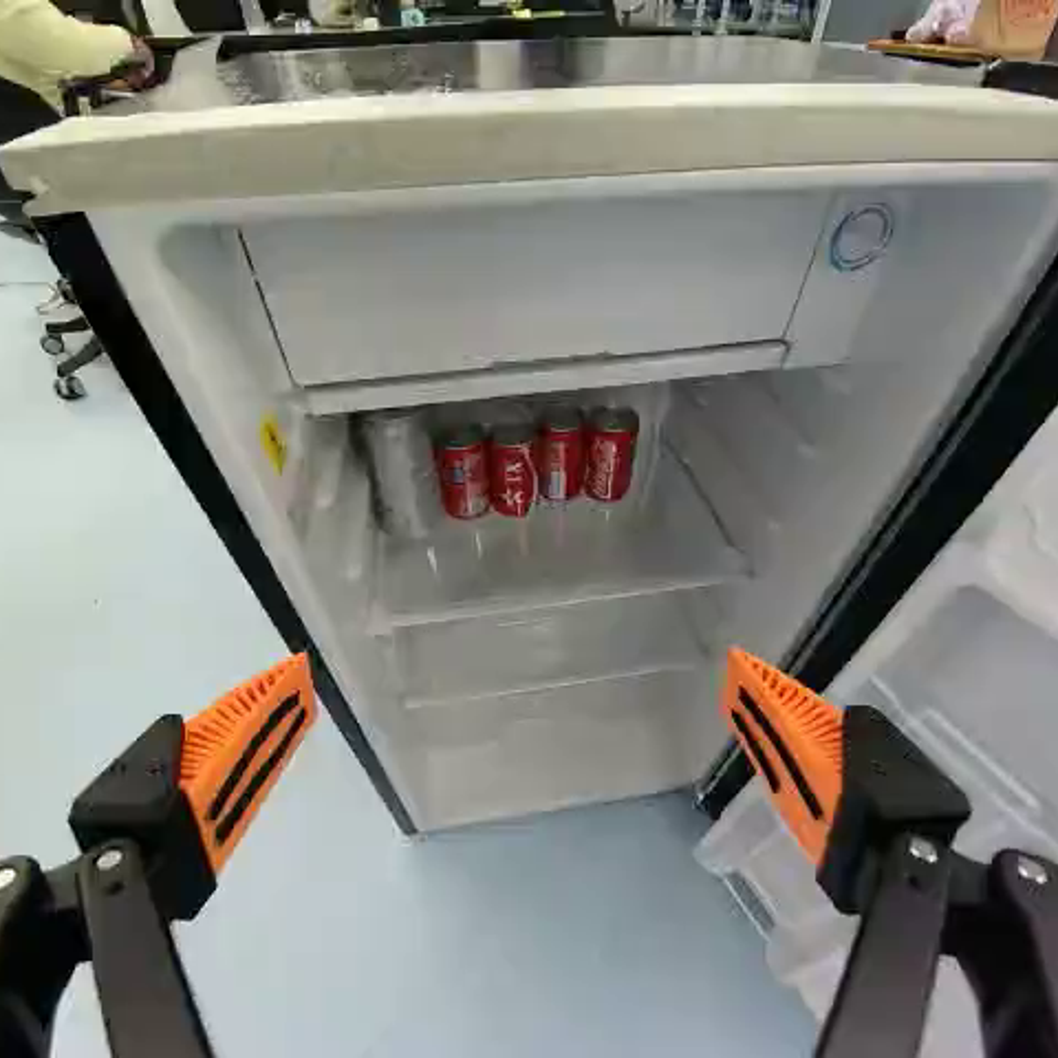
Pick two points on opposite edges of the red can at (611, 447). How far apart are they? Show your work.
True size ≈ 10.5 cm
Opposite edges: (609, 501), (614, 409)
Size in pixels = √((614 − 609)² + (501 − 409)²) = 92 px
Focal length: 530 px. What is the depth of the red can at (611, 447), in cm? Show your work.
Depth = focal length × true size / size in pixels = 530 × 10.5 / 92 = 60.5 cm
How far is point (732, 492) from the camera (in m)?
0.56
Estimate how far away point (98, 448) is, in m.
1.40
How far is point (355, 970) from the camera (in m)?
0.64
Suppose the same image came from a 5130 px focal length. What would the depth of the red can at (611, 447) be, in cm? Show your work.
Depth = focal length × true size / size in pixels = 5130 × 10.5 / 92 = 585.5 cm
